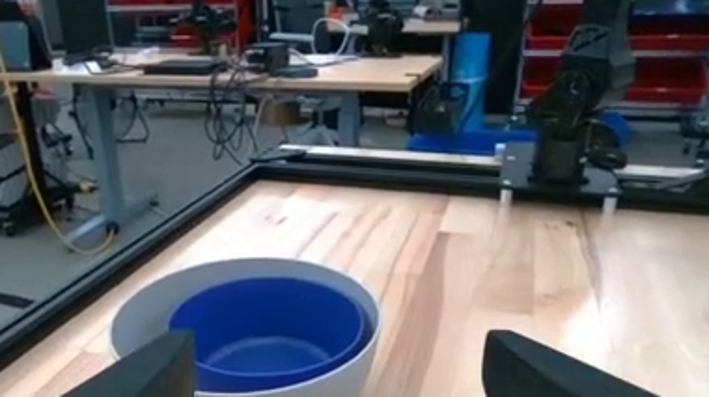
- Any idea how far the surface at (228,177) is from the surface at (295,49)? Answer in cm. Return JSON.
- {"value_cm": 278.2}
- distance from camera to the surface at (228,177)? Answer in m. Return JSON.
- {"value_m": 0.780}
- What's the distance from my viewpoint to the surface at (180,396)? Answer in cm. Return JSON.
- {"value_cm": 9.1}
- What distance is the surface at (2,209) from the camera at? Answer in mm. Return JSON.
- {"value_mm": 3240}
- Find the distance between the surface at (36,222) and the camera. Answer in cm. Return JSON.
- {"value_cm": 333.9}
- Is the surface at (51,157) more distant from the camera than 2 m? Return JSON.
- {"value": true}
